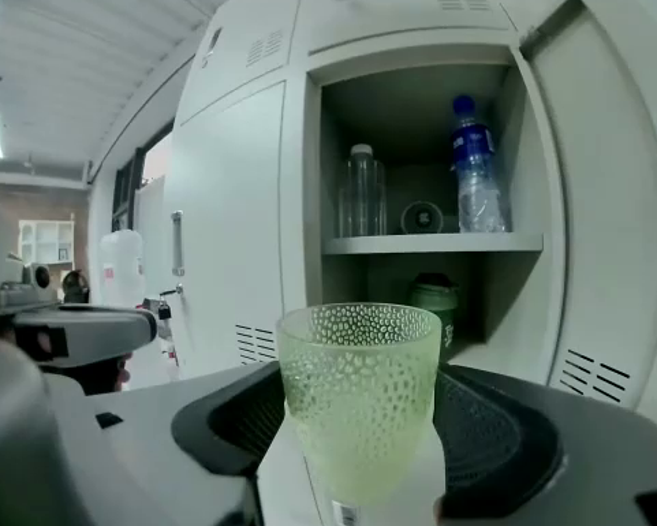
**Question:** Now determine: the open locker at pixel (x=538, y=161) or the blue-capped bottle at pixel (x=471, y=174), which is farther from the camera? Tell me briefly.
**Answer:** I think the blue-capped bottle.

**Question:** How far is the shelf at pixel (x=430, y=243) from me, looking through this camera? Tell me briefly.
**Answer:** Roughly 0.212m from the viewpoint.

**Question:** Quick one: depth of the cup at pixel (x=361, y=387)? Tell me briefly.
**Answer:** Roughly 0.059m from the viewpoint.

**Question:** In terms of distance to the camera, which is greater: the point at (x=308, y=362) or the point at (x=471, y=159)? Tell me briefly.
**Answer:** I'd go with the point at (x=471, y=159).

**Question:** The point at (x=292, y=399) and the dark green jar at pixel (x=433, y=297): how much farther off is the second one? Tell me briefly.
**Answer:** The dark green jar at pixel (x=433, y=297) sits 0.219m further back.

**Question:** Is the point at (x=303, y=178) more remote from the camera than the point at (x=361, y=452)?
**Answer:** Yes.

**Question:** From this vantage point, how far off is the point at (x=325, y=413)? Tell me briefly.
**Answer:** Estimated at 0.063m.

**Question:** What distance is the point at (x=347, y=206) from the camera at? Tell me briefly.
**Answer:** Approximately 0.337m.

